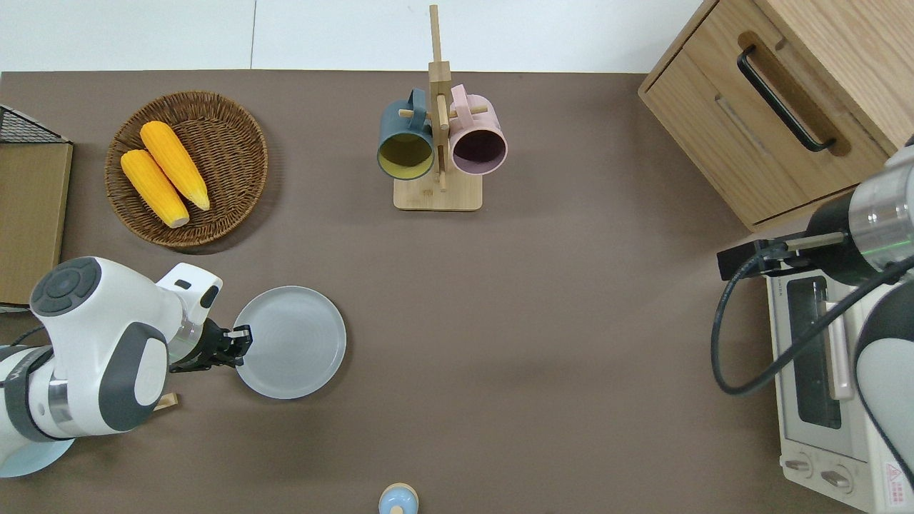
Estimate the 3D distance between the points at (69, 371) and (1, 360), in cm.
9.1
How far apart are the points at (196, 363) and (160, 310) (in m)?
0.136
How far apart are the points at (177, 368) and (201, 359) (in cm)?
8.4
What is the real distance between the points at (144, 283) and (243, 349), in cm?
23.8
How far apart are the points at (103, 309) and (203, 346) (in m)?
0.183
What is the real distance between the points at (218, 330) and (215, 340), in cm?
1.7
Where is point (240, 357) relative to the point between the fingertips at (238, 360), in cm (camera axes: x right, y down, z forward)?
1.5, -0.9, -2.3
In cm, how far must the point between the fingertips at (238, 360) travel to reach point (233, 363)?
3.0
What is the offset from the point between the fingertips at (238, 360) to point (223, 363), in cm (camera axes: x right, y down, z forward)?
-0.2, -0.5, -4.6
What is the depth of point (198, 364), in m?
0.674
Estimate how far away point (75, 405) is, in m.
0.470
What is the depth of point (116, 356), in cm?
49.0
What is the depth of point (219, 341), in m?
0.690
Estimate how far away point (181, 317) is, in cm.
59.6
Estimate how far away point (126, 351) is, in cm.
49.6
